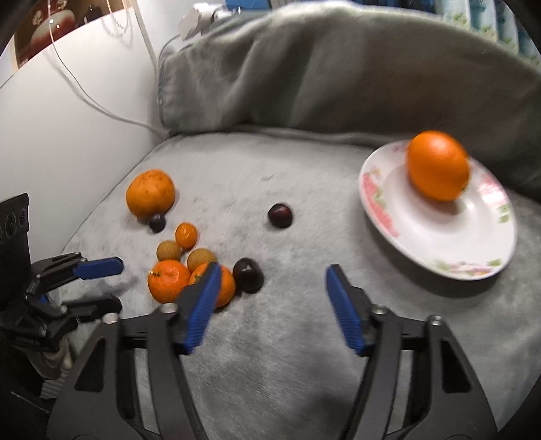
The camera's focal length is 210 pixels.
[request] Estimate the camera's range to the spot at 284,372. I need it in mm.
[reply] 110
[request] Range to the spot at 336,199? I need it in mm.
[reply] 203
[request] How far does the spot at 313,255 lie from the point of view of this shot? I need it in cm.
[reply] 16.9
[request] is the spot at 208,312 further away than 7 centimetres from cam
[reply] Yes.
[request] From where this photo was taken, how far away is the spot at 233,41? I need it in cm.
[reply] 21.2
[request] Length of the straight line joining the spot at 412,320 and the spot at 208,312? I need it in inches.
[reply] 3.6
